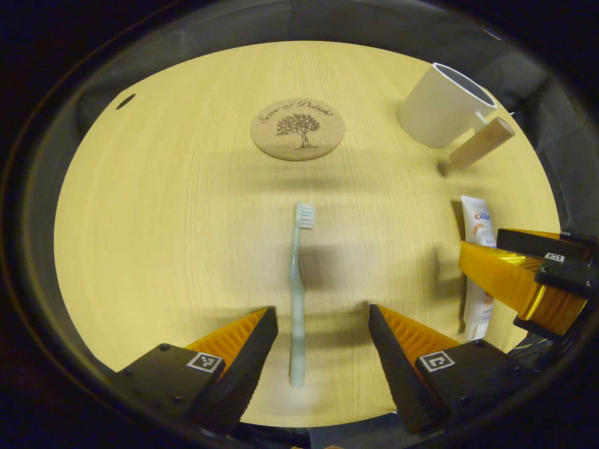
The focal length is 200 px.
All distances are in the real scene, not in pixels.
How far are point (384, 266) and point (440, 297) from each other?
7.7 cm

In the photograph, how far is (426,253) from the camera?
0.506ft

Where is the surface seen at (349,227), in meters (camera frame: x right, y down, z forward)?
(0.041, 0.003, 0.159)

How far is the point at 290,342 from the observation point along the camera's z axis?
5.49 inches

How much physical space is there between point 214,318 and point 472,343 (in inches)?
7.24

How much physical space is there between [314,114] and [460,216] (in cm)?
19.9

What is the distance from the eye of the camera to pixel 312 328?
0.14 m

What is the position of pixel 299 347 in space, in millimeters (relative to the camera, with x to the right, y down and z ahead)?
(-3, 113, 135)

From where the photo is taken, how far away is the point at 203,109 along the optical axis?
0.18 metres

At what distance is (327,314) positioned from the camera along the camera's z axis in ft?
0.48

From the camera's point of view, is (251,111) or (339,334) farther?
(251,111)

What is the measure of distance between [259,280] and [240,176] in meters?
0.10

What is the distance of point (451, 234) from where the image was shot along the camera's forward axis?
0.16m

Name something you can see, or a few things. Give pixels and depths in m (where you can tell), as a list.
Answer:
- round cork coaster (297, 128): 0.174 m
- tube (480, 223)
- wooden desktop (173, 218): 0.158 m
- pale green toothbrush (297, 293): 0.146 m
- cup (445, 105)

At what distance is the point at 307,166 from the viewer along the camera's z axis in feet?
0.56

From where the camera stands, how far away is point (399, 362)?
64 mm
